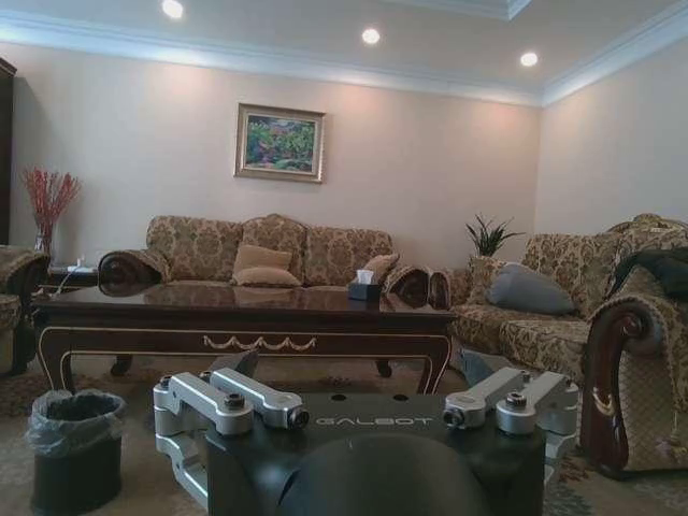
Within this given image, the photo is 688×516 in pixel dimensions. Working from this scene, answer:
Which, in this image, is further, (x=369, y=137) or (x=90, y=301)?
(x=369, y=137)

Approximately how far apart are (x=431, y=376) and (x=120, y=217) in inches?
118.90

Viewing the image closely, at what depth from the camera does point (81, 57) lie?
354.0 centimetres

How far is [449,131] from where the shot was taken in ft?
13.469

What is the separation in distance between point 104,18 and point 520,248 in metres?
4.224

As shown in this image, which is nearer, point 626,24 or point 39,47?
point 626,24

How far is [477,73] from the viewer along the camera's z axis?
403.7 centimetres

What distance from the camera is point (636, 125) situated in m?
3.158

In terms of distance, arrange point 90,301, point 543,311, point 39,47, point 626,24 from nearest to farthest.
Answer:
point 90,301, point 543,311, point 626,24, point 39,47

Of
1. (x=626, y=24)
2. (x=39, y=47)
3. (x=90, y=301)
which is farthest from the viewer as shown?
(x=39, y=47)

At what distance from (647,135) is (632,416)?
8.295 feet

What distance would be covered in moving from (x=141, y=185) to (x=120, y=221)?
0.362 meters

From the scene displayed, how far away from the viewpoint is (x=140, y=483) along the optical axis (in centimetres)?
130.9

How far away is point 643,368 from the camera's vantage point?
1403 millimetres

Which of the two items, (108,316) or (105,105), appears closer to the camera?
(108,316)

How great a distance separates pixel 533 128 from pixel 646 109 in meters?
1.237

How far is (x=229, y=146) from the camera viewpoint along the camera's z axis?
12.346 ft

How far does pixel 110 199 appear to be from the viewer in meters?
3.606

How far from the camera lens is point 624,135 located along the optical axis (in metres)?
3.264

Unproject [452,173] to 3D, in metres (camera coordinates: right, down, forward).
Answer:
(1.109, -0.850, 4.115)

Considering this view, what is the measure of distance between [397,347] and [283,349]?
19.47 inches

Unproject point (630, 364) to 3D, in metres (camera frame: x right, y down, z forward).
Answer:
(0.999, 0.359, 1.425)

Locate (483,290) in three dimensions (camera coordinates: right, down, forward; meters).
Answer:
(0.925, 0.195, 2.690)
